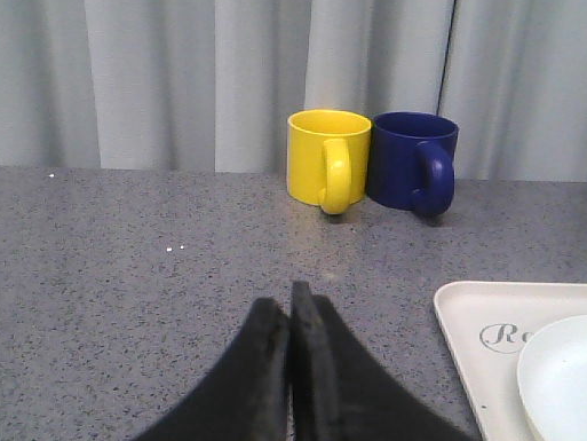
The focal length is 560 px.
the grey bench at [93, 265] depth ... 0.480 metres.
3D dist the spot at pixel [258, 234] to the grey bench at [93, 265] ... 0.150 metres.
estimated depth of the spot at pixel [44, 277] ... 0.462 metres.
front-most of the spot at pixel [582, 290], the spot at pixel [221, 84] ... The spot at pixel [582, 290].
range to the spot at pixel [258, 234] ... 0.537 metres.
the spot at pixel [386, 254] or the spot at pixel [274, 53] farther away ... The spot at pixel [274, 53].
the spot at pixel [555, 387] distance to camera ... 0.362 metres.
